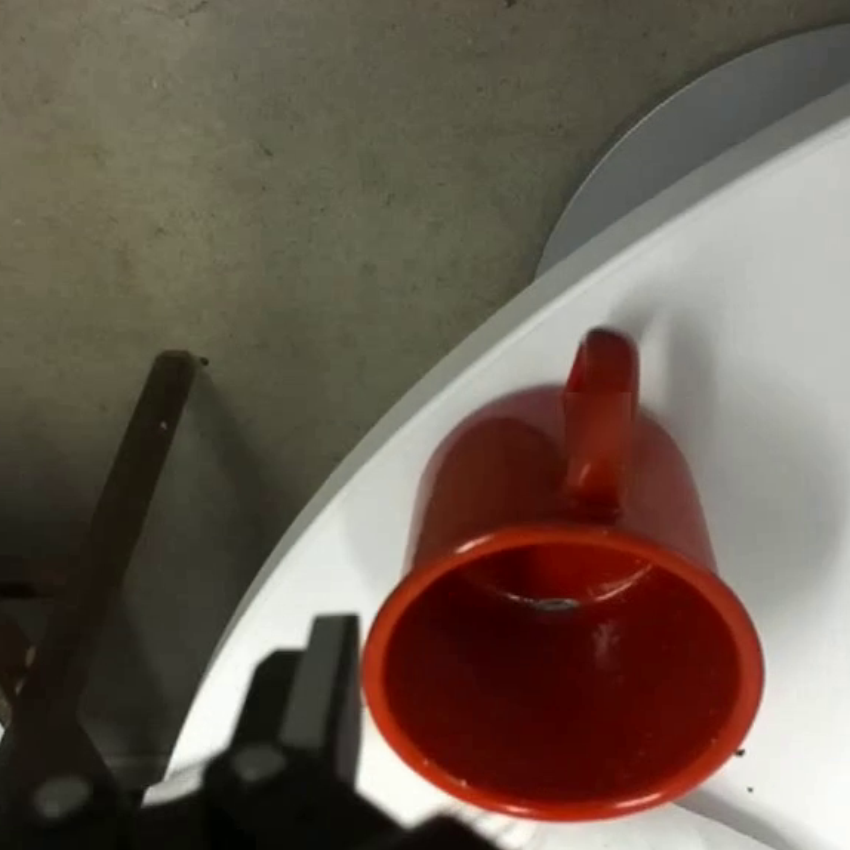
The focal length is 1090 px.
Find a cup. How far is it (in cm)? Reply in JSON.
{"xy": [563, 656], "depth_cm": 31.7}
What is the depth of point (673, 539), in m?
0.24
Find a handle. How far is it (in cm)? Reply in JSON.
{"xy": [603, 379], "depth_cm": 24.3}
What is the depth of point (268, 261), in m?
1.08
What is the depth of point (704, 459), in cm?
30.5
